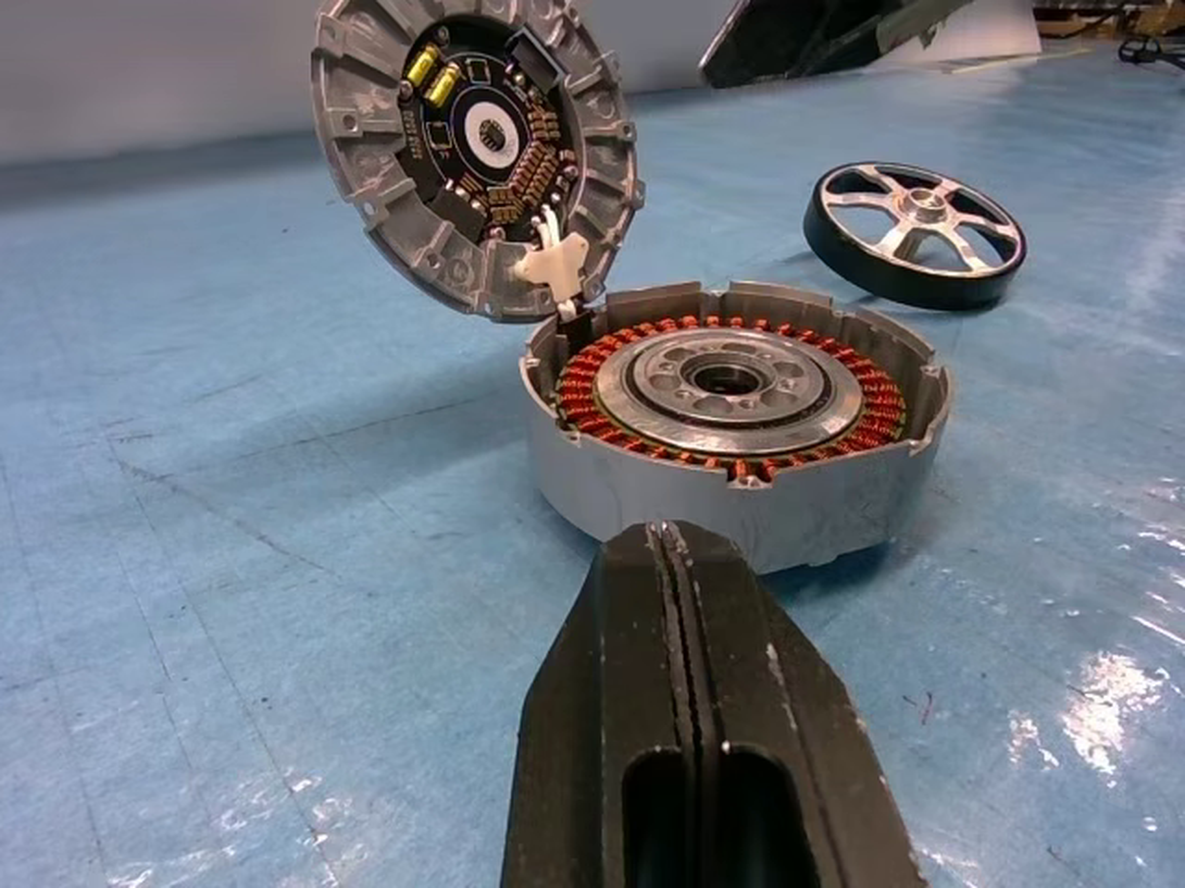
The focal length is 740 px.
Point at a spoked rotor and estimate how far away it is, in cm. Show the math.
Position in the image: (911, 226)
Opposite edges: (810, 202), (1018, 271)
Span in pixels = √((1018 - 810)² + (271 - 202)²) = 219 px
Real span ≈ 8.0 cm
Depth = focal length · real span / span in pixels = 740 · 8.0 / 219 = 27.0 cm
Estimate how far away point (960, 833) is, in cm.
11.0
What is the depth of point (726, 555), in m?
0.086
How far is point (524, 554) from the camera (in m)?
0.161
